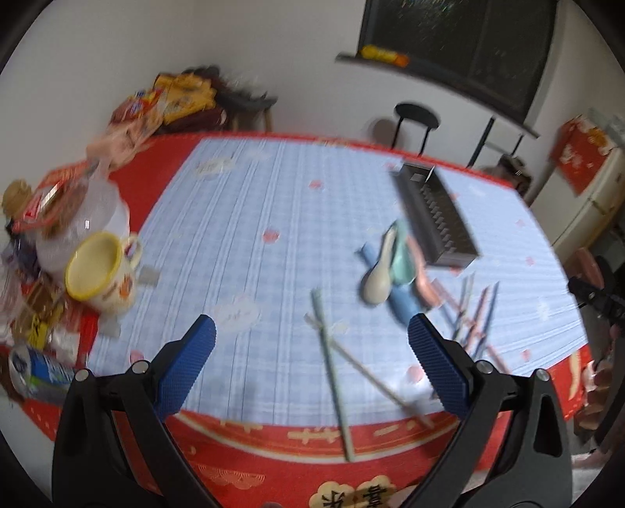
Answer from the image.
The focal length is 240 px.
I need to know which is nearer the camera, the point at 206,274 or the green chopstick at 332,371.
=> green chopstick at 332,371
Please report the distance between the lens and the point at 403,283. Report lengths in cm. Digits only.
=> 33.1
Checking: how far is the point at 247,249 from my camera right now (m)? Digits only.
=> 0.358
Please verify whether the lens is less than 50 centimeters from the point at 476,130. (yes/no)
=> No.
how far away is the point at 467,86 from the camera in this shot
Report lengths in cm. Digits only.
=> 104.0
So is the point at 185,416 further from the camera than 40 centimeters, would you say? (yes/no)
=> No.
